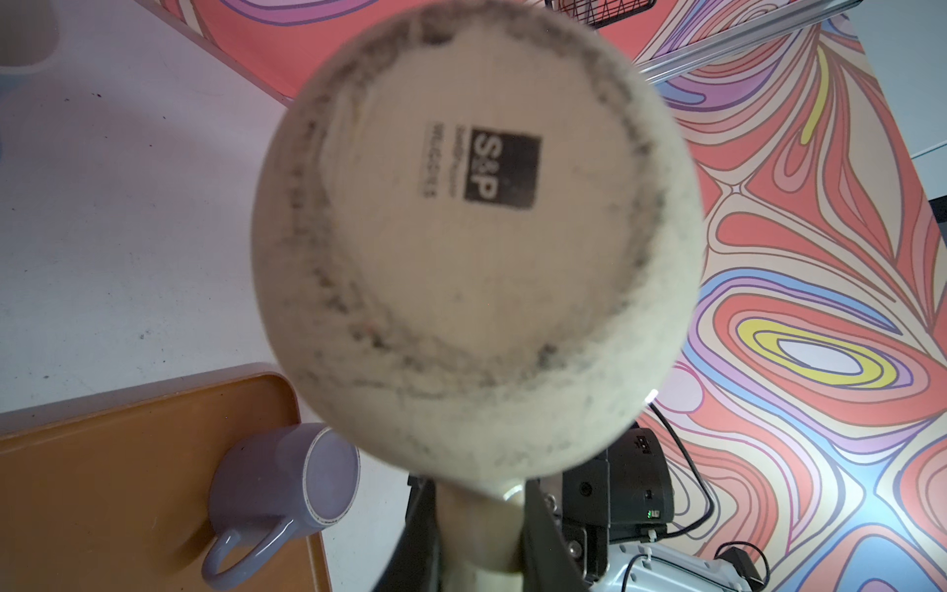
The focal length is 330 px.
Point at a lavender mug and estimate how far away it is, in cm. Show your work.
Pixel: (284, 486)
Endpoints: (236, 444), (295, 537)
Span in pixels = sqrt((295 - 236)**2 + (537 - 444)**2) = 110 px
Real span ~ 9.2 cm
Depth = focal length * real span / span in pixels = 330 * 9.2 / 110 = 27.6 cm
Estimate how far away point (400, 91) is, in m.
0.055
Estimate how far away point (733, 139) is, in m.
0.643
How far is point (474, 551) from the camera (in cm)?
6.9
